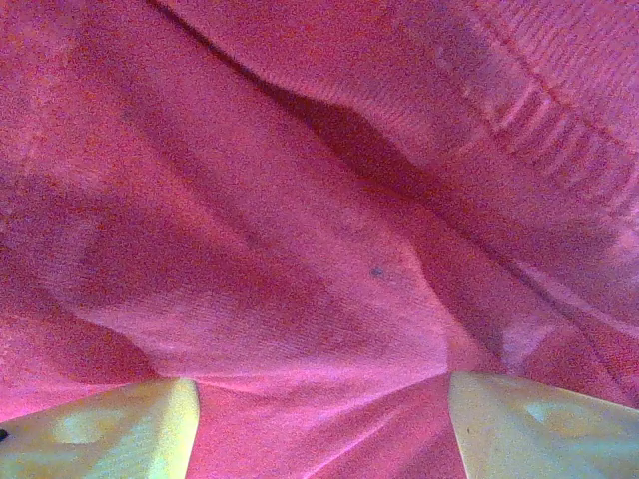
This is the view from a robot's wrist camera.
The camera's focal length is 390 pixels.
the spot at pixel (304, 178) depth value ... 6.8 centimetres
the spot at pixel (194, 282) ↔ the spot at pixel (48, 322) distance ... 3.3 centimetres
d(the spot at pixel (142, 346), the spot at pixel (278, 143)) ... 5.4 centimetres
